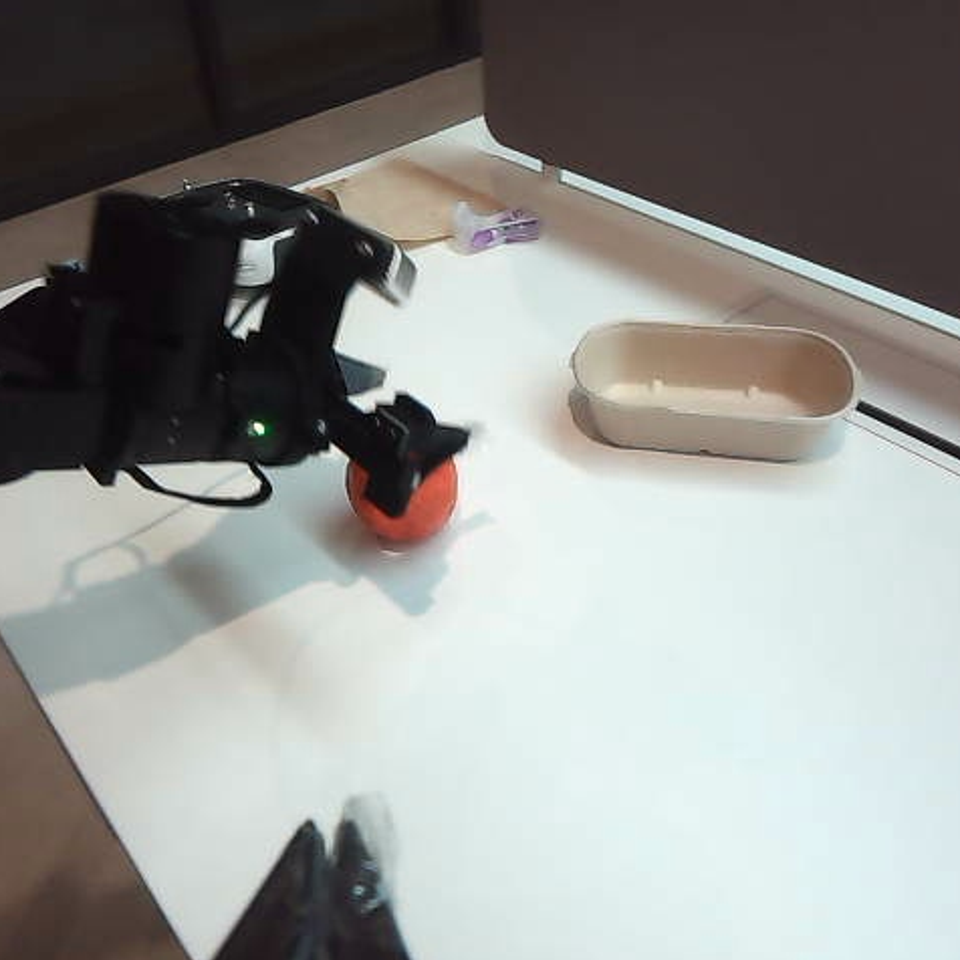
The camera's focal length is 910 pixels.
Input: Give an estimate of the overall length of the beige paper lunchbox. Tell me briefly.
Output: The longest side of the beige paper lunchbox is approximately 18.6 centimeters.
Input: please estimate depth for the beige paper lunchbox
Tell me briefly.
Output: The distance from the camera to the beige paper lunchbox is 69.8 centimeters.
